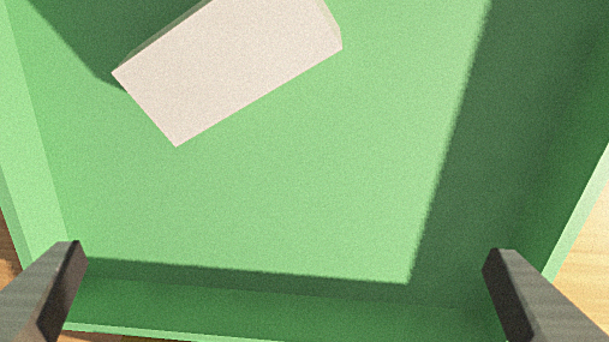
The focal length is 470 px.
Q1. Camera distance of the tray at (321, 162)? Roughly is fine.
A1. That's 19 centimetres.

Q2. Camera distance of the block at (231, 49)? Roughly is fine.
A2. That's 14 centimetres.

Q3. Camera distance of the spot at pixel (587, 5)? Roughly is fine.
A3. That's 15 centimetres.

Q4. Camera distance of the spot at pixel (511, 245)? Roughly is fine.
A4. That's 20 centimetres.

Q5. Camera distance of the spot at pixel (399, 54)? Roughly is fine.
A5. That's 16 centimetres.

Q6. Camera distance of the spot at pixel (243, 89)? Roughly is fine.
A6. That's 15 centimetres.

